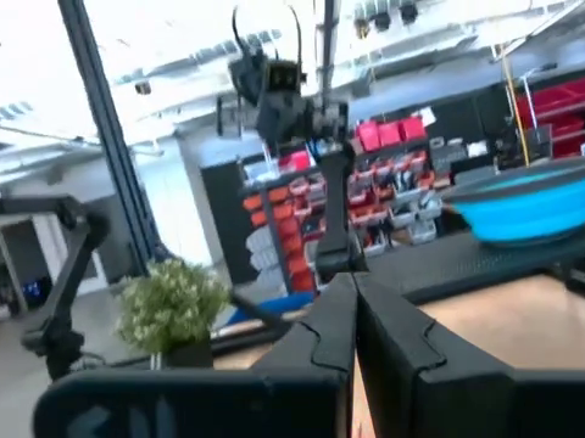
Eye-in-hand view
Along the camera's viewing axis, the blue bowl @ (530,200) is 0.44 metres out.
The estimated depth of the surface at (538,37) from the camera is 4.57 metres.
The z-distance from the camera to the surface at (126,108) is 4.82 metres.
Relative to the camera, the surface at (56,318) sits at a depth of 0.80 metres.
